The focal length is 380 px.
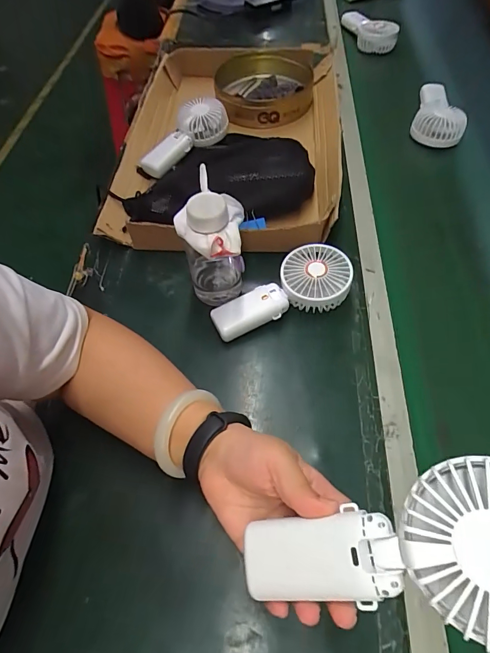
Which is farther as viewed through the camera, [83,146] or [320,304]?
[83,146]

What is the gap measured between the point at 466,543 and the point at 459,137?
0.71 m

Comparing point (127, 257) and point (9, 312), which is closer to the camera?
point (9, 312)

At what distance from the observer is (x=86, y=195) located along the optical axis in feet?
5.75

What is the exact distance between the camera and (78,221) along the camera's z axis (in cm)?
181.7

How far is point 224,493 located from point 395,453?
212mm

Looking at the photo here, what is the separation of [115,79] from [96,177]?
58.2 centimetres

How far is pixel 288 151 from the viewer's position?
1.875 feet

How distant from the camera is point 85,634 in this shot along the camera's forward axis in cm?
32.8

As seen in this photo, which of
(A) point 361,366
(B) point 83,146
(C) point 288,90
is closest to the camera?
(A) point 361,366

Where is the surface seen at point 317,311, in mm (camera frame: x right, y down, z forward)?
(93, -19, 483)

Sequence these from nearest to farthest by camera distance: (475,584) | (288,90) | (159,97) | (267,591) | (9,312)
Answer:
1. (475,584)
2. (267,591)
3. (9,312)
4. (288,90)
5. (159,97)

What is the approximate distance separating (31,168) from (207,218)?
1.80m

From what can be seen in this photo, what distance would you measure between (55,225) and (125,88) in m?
0.87

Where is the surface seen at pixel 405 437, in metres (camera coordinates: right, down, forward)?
(0.175, 0.121, 0.413)

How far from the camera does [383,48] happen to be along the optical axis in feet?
2.81

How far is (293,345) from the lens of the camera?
0.46m

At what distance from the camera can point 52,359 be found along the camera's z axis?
314 millimetres

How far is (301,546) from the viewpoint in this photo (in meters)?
0.23

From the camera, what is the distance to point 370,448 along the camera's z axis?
0.40 m

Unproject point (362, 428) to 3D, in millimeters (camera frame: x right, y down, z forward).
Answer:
(128, 111, 411)

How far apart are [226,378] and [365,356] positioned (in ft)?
0.56

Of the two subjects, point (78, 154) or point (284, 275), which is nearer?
point (284, 275)
